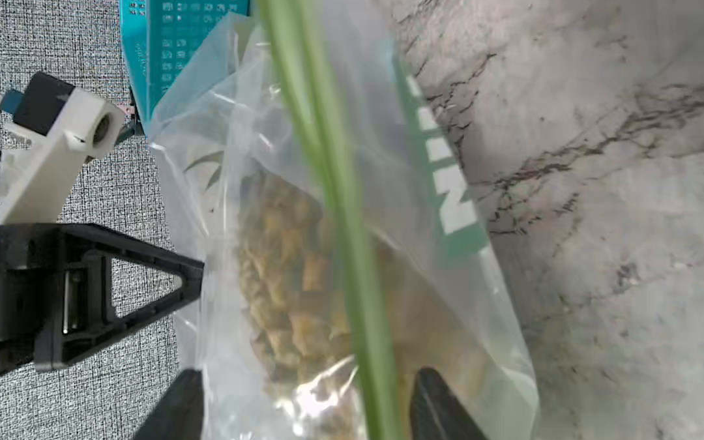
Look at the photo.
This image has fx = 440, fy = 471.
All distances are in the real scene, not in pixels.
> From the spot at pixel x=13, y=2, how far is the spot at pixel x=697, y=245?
36.6in
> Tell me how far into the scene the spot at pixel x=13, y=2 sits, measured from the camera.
25.9in
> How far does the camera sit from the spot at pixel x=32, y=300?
7.8in
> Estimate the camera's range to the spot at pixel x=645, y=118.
5.7in
